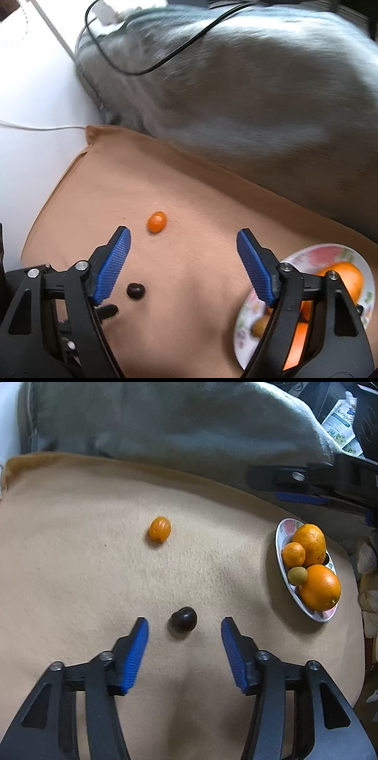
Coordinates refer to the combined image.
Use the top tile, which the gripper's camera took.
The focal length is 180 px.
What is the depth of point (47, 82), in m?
0.231
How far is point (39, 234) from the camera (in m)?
0.306
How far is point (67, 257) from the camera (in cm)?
25.8
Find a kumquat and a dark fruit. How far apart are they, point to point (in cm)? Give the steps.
Kumquat: at (156, 222), depth ≈ 22.4 cm
Dark fruit: at (135, 290), depth ≈ 19.2 cm
Gap across the image ≈ 8.9 cm
Depth gap = 22.4 - 19.2 = 3.2 cm
Total distance = √(gap across the image² + depth gap²) = √(8.9² + 3.2²) = 9.5 cm
